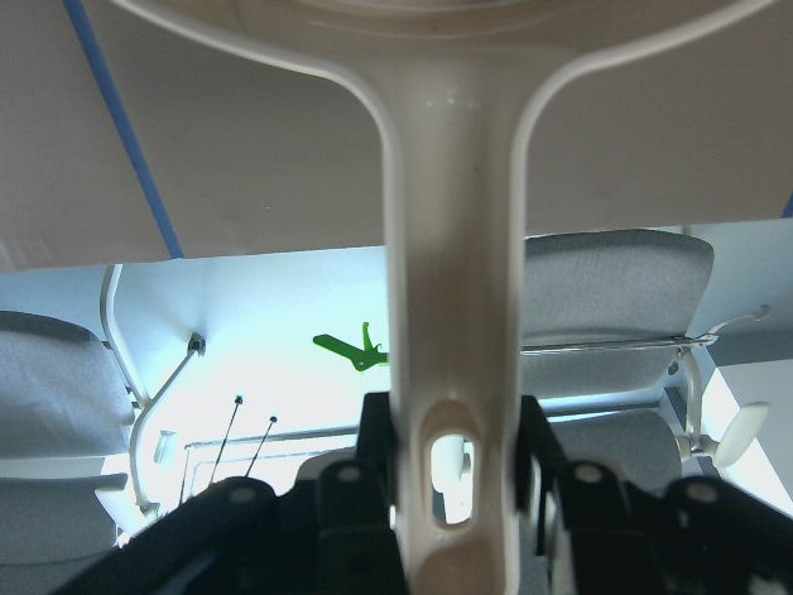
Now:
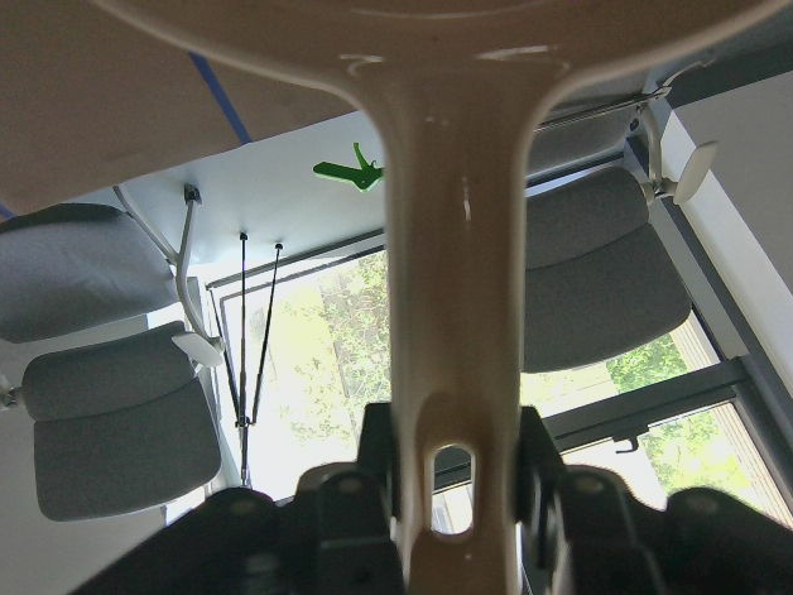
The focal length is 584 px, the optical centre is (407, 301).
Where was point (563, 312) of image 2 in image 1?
hidden
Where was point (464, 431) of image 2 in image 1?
moved
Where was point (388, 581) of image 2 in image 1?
on the gripper
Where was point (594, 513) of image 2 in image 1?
on the gripper
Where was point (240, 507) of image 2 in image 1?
on the gripper
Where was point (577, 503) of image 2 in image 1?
on the gripper
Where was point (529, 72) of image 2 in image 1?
moved
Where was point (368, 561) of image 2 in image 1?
on the gripper
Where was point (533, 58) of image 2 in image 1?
moved
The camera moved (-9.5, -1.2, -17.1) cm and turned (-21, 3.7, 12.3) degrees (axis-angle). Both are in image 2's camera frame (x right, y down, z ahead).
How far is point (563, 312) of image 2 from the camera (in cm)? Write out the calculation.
Same point in image 1: hidden, so can't triangulate
Estimated depth: about 112.5 cm
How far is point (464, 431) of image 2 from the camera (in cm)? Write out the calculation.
Same point in image 1: it moved, so can't triangulate
Estimated depth: about 13.1 cm
